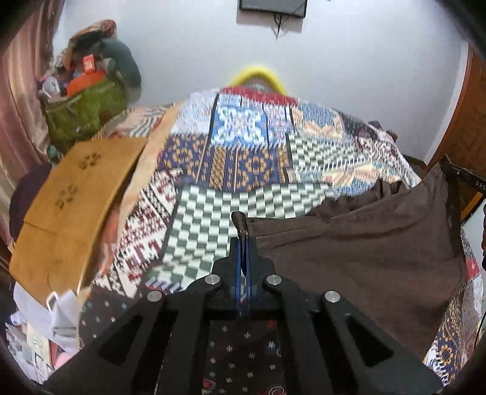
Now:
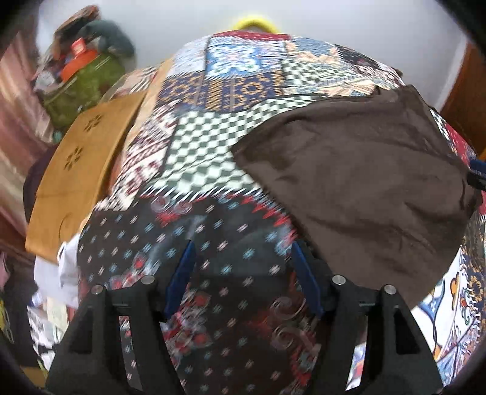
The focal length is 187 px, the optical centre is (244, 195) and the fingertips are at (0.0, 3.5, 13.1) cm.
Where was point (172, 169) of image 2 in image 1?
[173, 254]
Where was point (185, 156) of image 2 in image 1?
[186, 240]
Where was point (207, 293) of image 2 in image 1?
[213, 380]
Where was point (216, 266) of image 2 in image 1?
[223, 362]
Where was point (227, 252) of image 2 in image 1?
[233, 353]
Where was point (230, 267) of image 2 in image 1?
[234, 365]
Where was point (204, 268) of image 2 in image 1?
[211, 362]
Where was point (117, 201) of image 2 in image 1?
[120, 284]
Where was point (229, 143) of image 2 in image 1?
[231, 233]
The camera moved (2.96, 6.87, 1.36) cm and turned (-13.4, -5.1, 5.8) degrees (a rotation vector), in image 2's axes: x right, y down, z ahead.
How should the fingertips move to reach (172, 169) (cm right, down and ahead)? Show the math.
Match in image 1: (173, 254)
Lens distortion: too large to triangulate
Depth by eye ≈ 24.7 cm
Right of the camera ≈ -10.1 cm
Down from the camera ≈ -3.7 cm
From the fingertips = (right, down, depth) − fingertips = (-10.1, -3.7, 24.7) − (0.0, 3.5, 13.1) = (-10.1, -7.2, 11.6) cm
Between the fingers? no
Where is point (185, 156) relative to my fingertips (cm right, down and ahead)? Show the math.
Match in image 1: (186, 240)
Lens distortion: too large to triangulate
Depth by eye ≈ 26.4 cm
Right of the camera ≈ -8.7 cm
Down from the camera ≈ -5.9 cm
From the fingertips = (right, down, depth) − fingertips = (-8.7, -5.9, 26.4) − (0.0, 3.5, 13.1) = (-8.7, -9.4, 13.3) cm
Between the fingers? no
